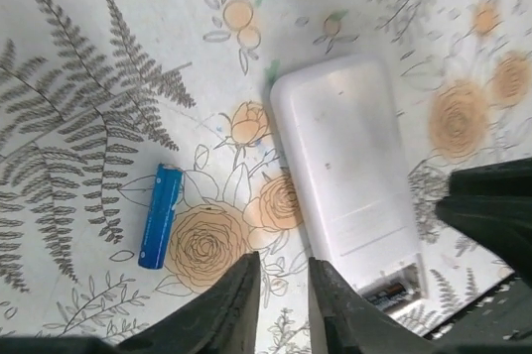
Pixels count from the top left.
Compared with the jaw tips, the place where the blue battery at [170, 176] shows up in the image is higher.
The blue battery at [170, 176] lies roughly 6.0 cm from the fingertips.
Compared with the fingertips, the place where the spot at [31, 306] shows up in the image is lower.
